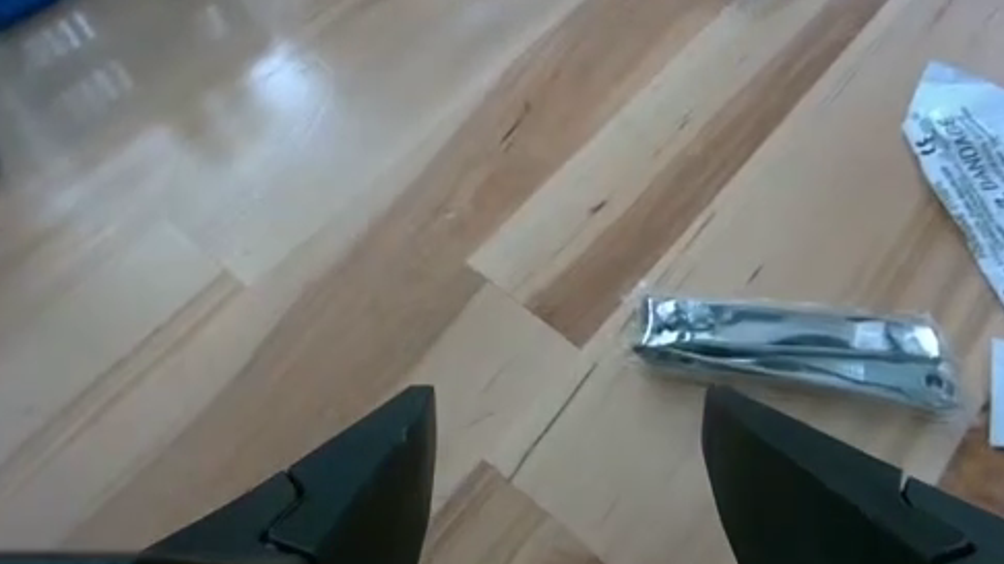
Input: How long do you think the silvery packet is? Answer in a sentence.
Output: From one end to the other, the silvery packet is roughly 8.0 centimeters.
